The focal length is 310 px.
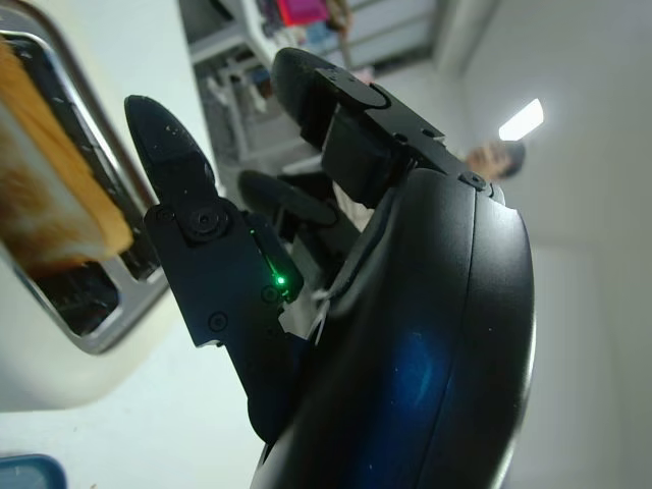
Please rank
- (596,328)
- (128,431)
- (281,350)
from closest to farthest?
(281,350)
(128,431)
(596,328)

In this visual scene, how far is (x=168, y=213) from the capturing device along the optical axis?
7.9cm

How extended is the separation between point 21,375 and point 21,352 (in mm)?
12

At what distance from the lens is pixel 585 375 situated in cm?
249.8

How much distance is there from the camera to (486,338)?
0.056 meters

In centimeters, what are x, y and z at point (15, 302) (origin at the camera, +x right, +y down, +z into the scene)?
(-10.7, 2.2, 10.6)

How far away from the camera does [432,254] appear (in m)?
0.061

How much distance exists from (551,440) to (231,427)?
10.810 ft

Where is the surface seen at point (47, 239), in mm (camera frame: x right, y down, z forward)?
(-125, 0, 140)

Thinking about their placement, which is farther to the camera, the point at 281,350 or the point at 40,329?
the point at 40,329

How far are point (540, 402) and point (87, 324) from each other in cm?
348.5

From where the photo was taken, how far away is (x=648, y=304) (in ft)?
7.167

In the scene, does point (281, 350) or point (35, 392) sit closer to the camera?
point (281, 350)

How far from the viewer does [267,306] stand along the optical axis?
0.234 ft

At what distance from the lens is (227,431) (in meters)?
0.459

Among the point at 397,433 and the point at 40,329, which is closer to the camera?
the point at 397,433

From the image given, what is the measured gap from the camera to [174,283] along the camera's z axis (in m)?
0.073

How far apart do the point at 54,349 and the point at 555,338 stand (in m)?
3.408

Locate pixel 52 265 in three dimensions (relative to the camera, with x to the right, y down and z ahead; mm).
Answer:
(-122, 12, 140)

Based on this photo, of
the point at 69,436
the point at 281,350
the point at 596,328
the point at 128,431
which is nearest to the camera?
the point at 281,350

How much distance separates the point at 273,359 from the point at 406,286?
3.3 cm

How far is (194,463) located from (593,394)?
3.340m

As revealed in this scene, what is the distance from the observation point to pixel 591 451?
242.9 cm
